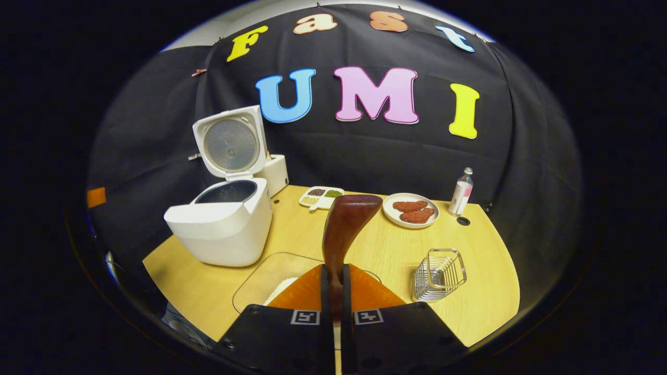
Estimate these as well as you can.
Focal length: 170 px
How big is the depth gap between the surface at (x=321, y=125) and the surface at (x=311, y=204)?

10.5 cm

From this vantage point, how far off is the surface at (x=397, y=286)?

27.2 cm

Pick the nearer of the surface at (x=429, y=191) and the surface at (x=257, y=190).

the surface at (x=257, y=190)

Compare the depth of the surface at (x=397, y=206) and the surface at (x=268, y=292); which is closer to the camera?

the surface at (x=268, y=292)

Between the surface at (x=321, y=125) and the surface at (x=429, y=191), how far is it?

61.0 cm

